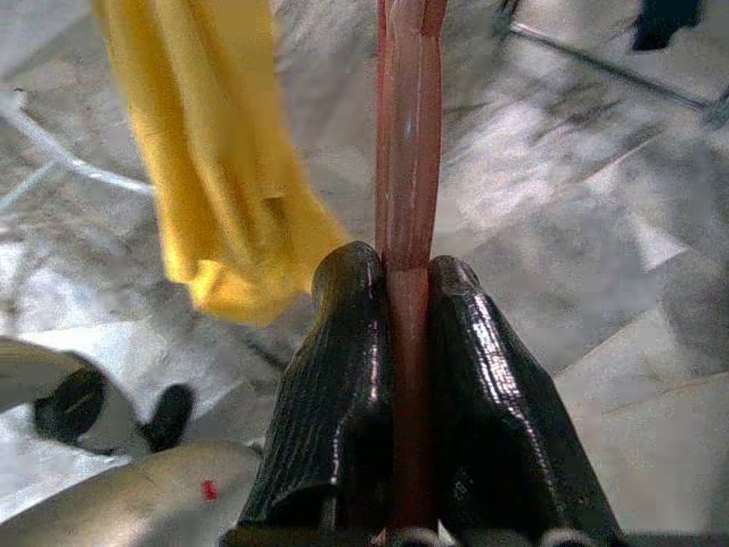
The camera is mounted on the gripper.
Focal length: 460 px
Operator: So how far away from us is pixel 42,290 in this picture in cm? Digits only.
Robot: 95.0
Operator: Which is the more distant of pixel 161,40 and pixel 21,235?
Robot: pixel 21,235
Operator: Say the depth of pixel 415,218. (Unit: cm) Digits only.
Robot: 8.2
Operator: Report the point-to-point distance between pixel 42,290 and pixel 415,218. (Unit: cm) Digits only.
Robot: 110.1
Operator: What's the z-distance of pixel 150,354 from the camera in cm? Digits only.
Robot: 88.8
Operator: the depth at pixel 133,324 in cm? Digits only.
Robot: 91.4
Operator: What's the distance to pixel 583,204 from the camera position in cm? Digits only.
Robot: 101.9
